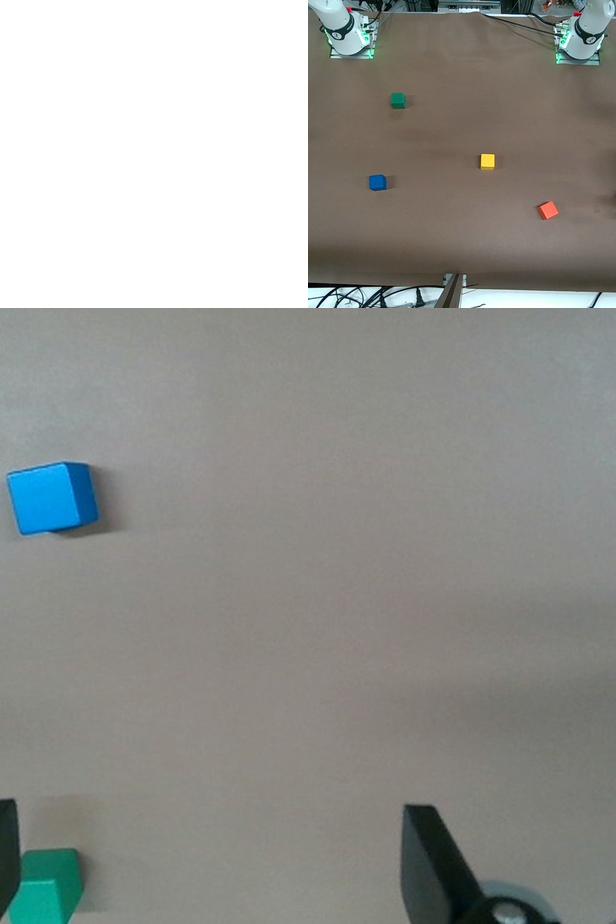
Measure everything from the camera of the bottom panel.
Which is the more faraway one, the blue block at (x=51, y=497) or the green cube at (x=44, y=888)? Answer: green cube
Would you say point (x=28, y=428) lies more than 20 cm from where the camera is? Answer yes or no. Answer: yes
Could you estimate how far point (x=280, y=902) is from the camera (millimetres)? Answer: 615
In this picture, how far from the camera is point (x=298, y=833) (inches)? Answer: 23.6
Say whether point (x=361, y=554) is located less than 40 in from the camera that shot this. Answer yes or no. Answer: yes
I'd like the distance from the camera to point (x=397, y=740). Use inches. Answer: 22.9
